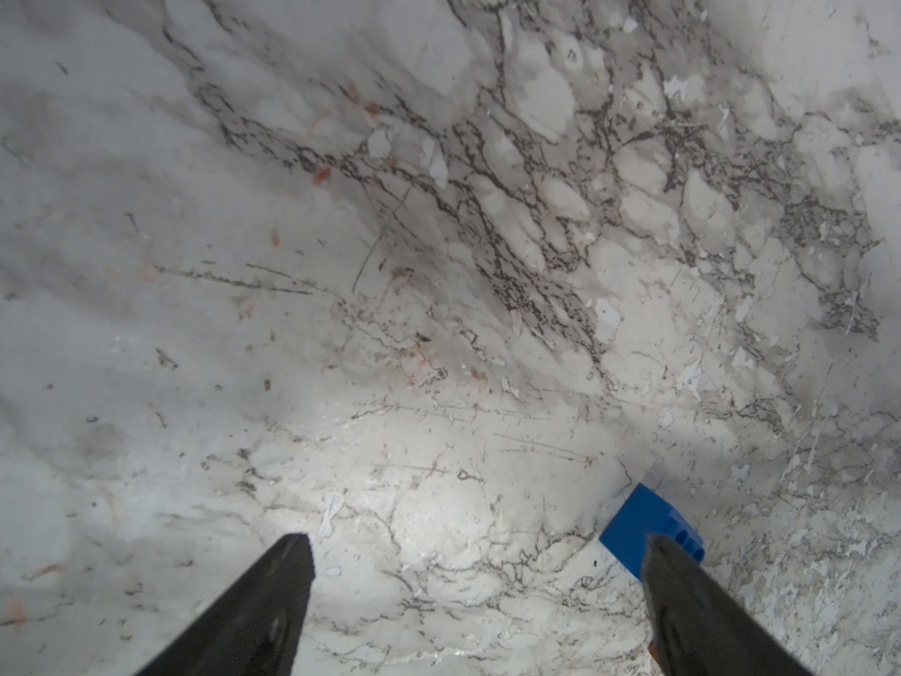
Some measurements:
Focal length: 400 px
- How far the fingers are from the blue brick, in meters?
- ~0.123 m
